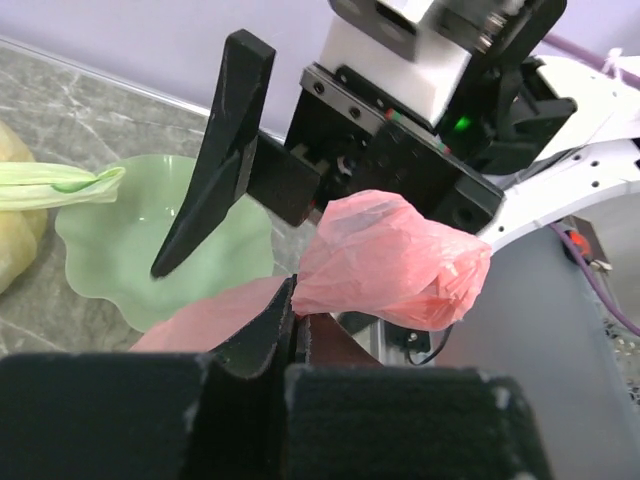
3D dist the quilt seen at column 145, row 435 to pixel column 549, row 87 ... quilt not visible
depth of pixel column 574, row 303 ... 30 in
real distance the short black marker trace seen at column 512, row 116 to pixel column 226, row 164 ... not visible
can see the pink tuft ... yes
